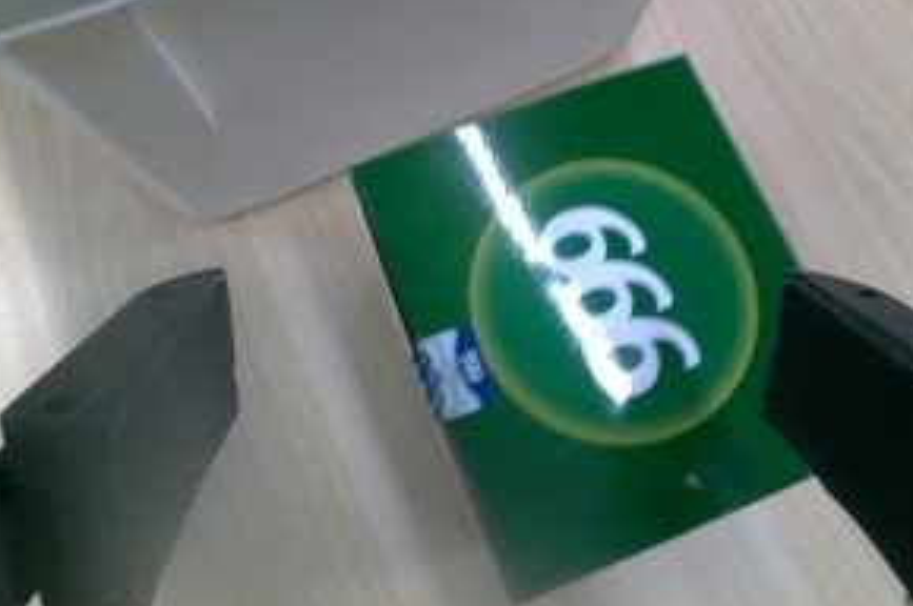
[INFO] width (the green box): 7.2cm
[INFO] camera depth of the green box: 12.9cm
